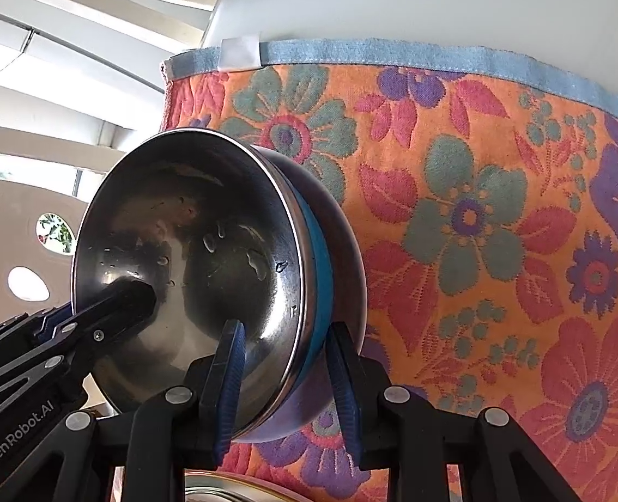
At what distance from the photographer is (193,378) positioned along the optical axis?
86 mm

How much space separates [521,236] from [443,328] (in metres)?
0.06

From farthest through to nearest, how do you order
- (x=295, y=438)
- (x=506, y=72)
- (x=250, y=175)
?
(x=295, y=438), (x=506, y=72), (x=250, y=175)

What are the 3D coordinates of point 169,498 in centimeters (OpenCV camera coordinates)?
(-2.4, 4.5, 4.4)

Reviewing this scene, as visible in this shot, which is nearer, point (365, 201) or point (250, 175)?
point (250, 175)

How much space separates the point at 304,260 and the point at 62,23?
0.80 metres

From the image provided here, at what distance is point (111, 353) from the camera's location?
0.13 metres

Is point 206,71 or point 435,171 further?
point 206,71

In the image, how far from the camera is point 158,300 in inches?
5.92

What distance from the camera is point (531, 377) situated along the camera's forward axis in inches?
5.61

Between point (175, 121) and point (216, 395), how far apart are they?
0.22 m

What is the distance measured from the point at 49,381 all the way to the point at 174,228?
91 mm

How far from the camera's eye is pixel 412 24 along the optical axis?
17.3 centimetres

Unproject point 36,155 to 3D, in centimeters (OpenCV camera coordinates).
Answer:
(-25.6, -9.0, 23.1)

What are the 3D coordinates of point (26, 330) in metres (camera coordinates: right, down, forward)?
(-0.134, 0.040, 0.115)

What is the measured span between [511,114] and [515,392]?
0.488ft

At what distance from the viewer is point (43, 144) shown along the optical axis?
0.23 m

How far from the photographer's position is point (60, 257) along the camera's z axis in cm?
27.8

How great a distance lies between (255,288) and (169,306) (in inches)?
1.81

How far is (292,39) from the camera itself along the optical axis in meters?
0.20

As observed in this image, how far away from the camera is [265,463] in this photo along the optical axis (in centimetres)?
19.4

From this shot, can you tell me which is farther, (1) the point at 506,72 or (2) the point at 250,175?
(1) the point at 506,72

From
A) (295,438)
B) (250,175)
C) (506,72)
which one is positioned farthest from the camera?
(295,438)
